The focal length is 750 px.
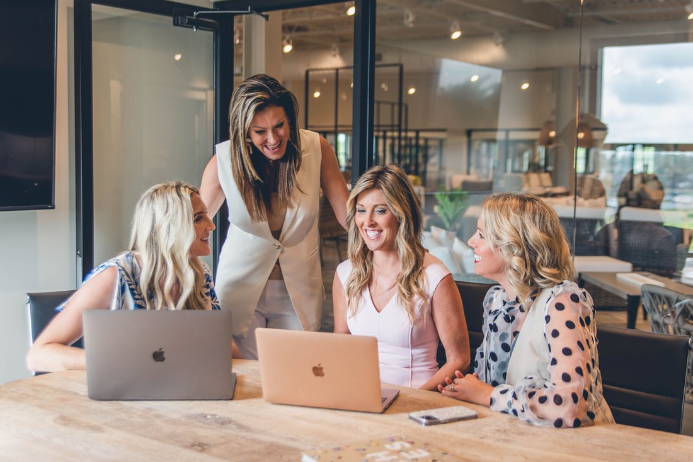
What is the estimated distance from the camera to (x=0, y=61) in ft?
11.0

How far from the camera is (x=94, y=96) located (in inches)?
152

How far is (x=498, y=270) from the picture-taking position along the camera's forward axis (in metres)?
2.15

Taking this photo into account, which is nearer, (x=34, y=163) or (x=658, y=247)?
(x=34, y=163)

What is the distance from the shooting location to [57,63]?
12.0 feet

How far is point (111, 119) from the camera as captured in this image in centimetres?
397

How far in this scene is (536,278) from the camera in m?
2.05

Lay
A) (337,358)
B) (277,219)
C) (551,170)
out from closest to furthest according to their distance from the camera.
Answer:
(337,358)
(277,219)
(551,170)

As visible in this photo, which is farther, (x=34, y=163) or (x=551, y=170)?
(x=551, y=170)

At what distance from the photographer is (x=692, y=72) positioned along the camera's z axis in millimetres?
4224

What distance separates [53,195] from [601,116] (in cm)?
310

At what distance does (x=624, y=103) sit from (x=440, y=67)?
126 centimetres

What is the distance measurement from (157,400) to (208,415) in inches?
7.6

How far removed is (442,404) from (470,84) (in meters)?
3.62

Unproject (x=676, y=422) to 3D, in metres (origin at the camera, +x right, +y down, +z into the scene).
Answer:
(0.92, 0.54, 2.08)

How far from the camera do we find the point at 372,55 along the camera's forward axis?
400cm

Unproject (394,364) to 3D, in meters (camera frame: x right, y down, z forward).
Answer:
(0.16, 0.45, 2.52)

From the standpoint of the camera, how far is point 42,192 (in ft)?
11.8

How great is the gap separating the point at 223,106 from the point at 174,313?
279 centimetres

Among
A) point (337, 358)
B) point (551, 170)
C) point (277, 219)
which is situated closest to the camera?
point (337, 358)

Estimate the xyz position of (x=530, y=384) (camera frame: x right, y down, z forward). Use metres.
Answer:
(0.47, 0.39, 1.90)

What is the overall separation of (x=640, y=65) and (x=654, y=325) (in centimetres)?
172

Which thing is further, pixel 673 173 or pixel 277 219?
pixel 673 173
